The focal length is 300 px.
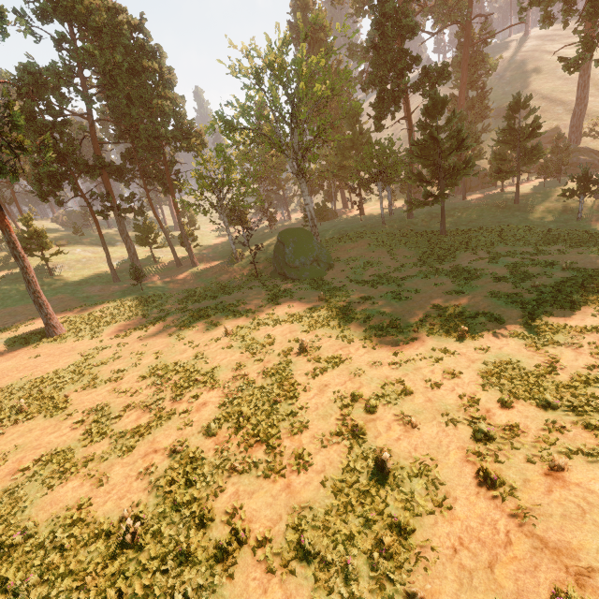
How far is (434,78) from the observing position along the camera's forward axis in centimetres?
3105

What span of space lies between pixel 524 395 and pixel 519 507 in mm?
5597

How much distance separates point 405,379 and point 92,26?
45576mm

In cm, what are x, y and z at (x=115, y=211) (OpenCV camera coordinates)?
(-2378, -1131, 3872)

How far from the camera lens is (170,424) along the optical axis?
13.8 metres

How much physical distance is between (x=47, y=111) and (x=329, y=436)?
45232mm

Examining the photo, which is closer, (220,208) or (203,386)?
(203,386)

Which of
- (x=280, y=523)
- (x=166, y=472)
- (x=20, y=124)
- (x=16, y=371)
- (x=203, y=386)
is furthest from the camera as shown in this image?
(x=16, y=371)

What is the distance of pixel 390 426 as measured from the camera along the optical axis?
38.1 feet

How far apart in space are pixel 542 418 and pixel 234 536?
430 inches

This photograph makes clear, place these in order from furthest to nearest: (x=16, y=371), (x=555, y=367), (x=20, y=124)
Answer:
1. (x=16, y=371)
2. (x=20, y=124)
3. (x=555, y=367)

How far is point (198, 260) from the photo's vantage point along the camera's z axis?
47219 millimetres

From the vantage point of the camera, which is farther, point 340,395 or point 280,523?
point 340,395

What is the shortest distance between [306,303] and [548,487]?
18.5 meters

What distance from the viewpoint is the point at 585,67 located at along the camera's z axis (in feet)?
136

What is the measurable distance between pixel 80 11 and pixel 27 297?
103ft

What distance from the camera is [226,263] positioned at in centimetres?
4241

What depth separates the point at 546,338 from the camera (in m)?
15.2

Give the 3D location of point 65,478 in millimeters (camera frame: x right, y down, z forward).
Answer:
(-9228, 7083, 11836)

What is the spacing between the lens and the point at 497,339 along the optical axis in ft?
52.7

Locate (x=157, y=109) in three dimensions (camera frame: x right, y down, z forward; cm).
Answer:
(-1642, -2206, 3469)

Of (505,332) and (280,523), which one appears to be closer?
(280,523)

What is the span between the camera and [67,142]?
36.5 meters
